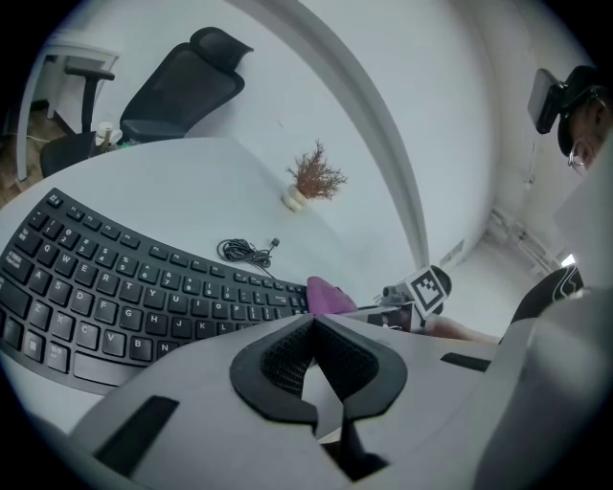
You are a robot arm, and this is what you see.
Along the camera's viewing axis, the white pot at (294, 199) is 22.3 inches out.
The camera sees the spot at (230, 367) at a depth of 1.7 inches.
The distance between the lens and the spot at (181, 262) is 4.1 inches.
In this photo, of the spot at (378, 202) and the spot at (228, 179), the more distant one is the spot at (378, 202).
